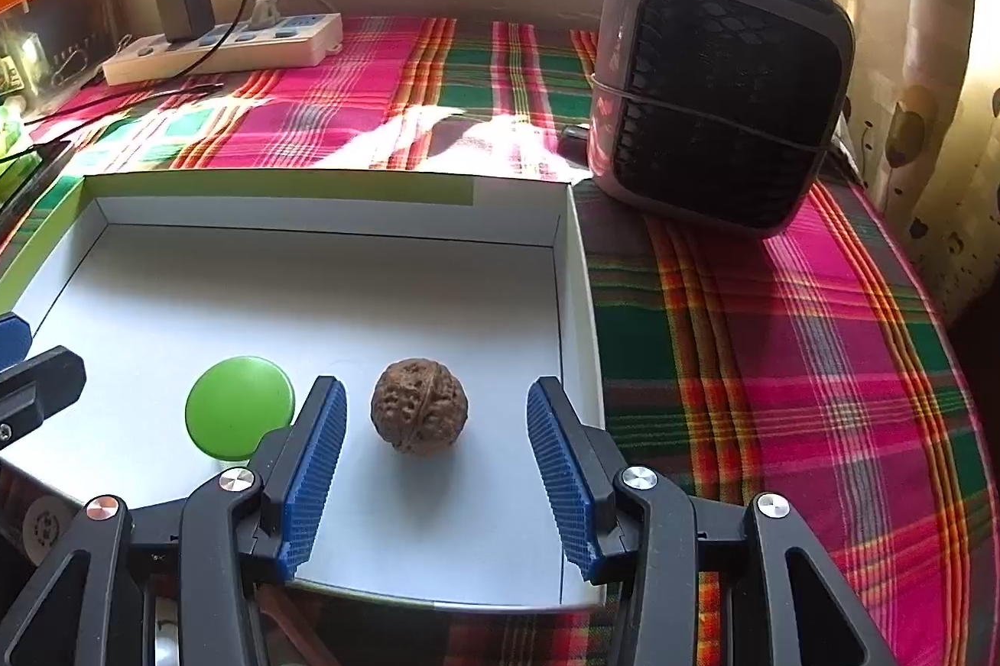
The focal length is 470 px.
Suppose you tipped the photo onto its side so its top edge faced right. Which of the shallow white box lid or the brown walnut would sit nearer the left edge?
the brown walnut
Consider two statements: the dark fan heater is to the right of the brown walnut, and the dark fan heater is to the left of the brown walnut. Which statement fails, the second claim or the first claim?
the second claim
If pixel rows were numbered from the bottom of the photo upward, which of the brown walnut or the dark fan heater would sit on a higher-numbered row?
the dark fan heater
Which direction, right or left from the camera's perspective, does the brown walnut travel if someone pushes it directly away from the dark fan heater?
left
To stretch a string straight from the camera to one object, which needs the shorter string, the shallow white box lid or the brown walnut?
the brown walnut
